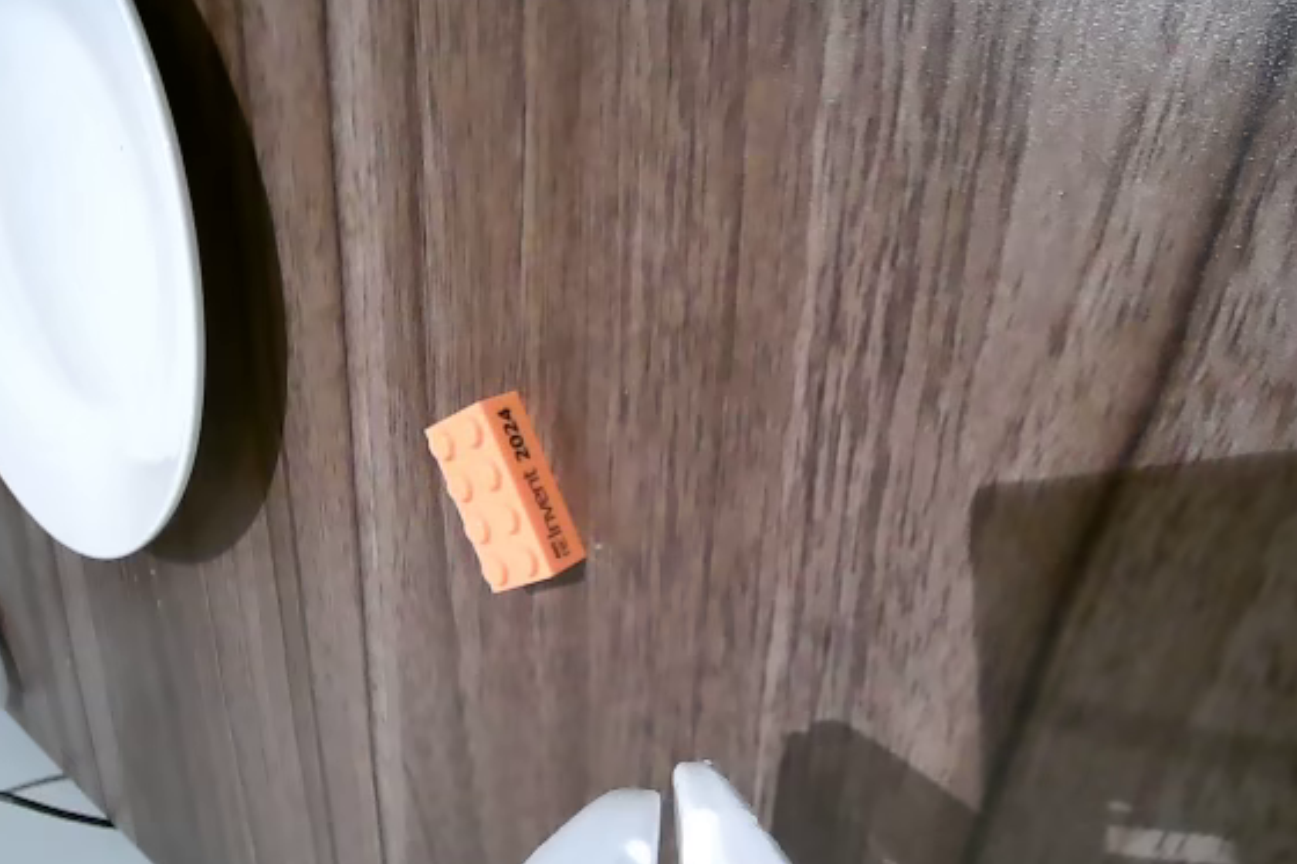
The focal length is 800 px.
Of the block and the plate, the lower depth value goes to the block.
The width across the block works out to 2.0 centimeters.
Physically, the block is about 3.6 centimeters in length.
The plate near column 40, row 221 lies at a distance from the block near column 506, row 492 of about 19.8 centimeters.
